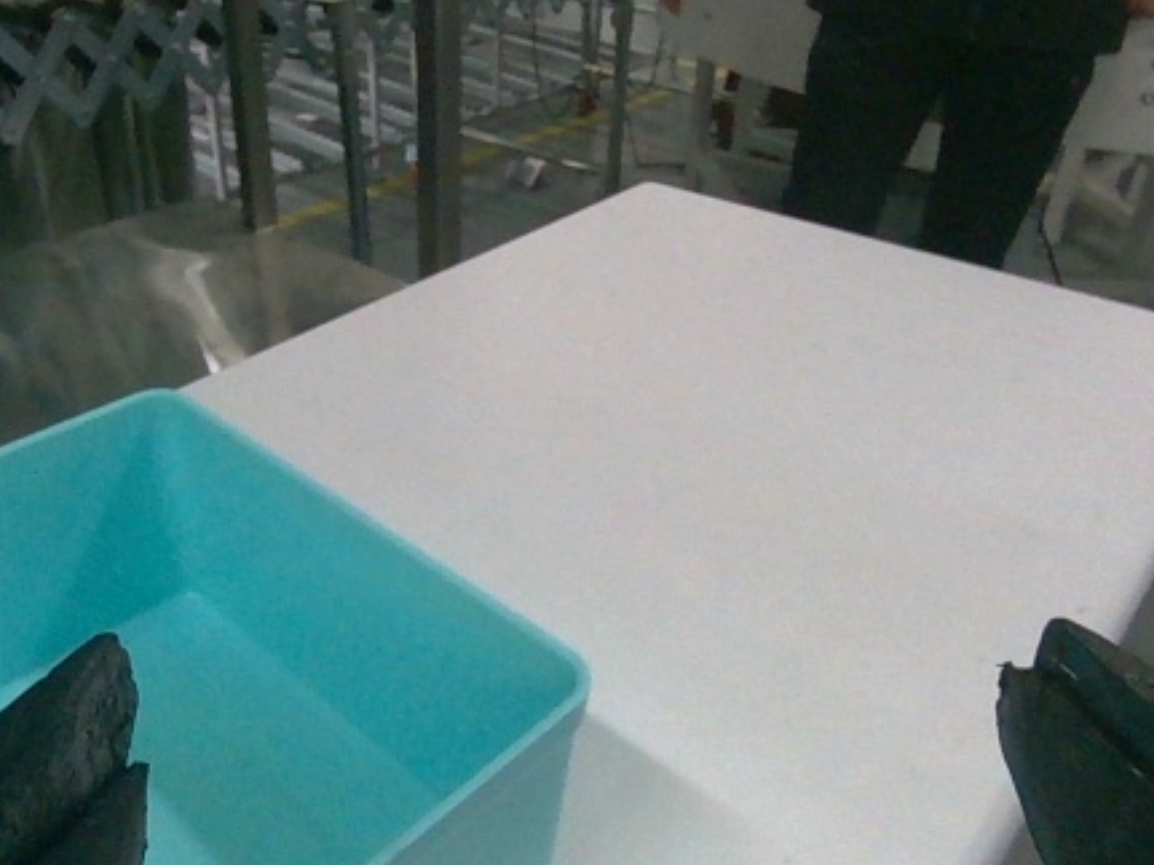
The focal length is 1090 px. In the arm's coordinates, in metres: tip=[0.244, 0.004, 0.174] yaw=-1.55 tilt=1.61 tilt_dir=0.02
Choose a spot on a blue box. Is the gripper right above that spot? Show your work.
Blue box: at (279, 676)
Going straight down, the gripper lands: below the picture
Gap right in the picture ≈ -0.096 m
Gap up in the picture ≈ 0.263 m
Picture right, in the arm's axes = (cos(yaw), sin(yaw)) = (cos(-1.55), sin(-1.55)) = (0.021, -1.000)
Picture up, in the arm's axes = (-sin(yaw), cos(yaw)) = (1.000, 0.021)
Move = gap right × picture right + gap up × picture up = -0.096 × (0.021, -1.000) + 0.263 × (1.000, 0.021) = (0.261, 0.102) m
Goal = tip + move = (0.244, 0.004) + (0.261, 0.102) = (0.505, 0.106) m
Length of the move = √(0.261² + 0.102²) = 0.280 m
Lined up (within 0.02 m)? 0.280 ≥ 0.02, so no
